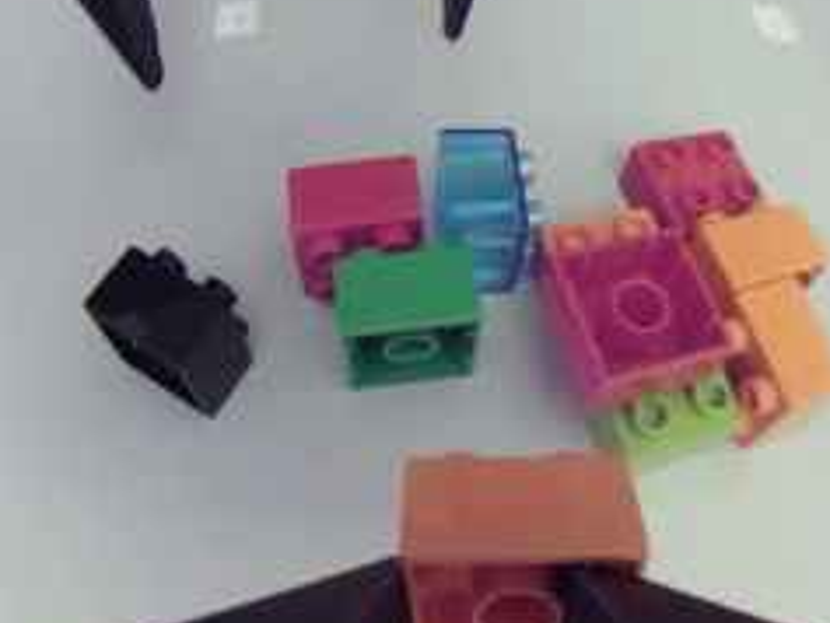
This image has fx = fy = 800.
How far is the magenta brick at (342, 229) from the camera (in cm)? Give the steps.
Physical size ≈ 3.0 cm
Endpoints: (293, 235), (422, 220)
Apparent size = sqrt((422 - 293)^2 + (235 - 220)^2) = 130 px
Distance from the camera = focal length * physical size / apparent size = 800 * 3.0 / 130 = 18.5 cm
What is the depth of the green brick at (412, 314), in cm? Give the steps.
Physical size ≈ 3.1 cm
Endpoints: (337, 320), (480, 309)
Apparent size = sqrt((480 - 337)^2 + (320 - 309)^2) = 143 px
Distance from the camera = focal length * physical size / apparent size = 800 * 3.1 / 143 = 17.3 cm
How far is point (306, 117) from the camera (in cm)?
23.2
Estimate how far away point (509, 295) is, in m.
0.212
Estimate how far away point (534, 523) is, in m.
0.095
